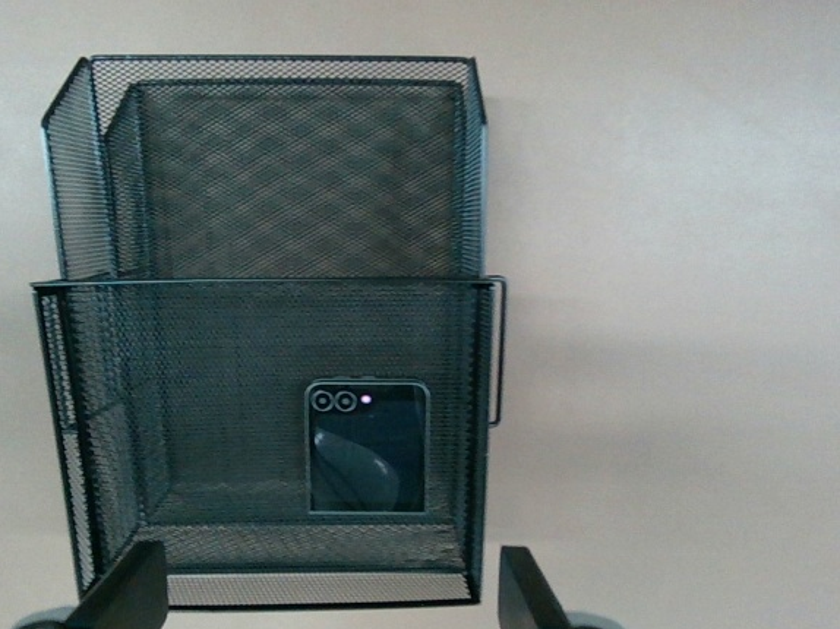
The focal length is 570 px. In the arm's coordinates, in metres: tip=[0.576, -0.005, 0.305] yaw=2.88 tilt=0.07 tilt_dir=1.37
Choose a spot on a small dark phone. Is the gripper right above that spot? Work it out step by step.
Small dark phone: at (366, 424)
Spot straight below the gripper: (352, 403)
Gap right in the picture ~ 0.008 m
Gap up in the picture ~ -0.013 m
Picture right, in the arm's axes = (cos(yaw), sin(yaw)) = (cos(2.88), sin(2.88)) = (-0.966, 0.259)
Picture up, in the arm's axes = (-sin(yaw), cos(yaw)) = (-0.259, -0.966)
Move = gap right * picture right + gap up * picture up = 0.008 * (-0.966, 0.259) + (-0.013) * (-0.259, -0.966) = (-0.004, 0.015) m
New position = tip + move = (0.576, -0.005) + (-0.004, 0.015) = (0.572, 0.010) m
Length of the move = sqrt((-0.004)**2 + 0.015**2) = 0.016 m
Lined up (within 0.02 m)? 0.016 < 0.02, so yes
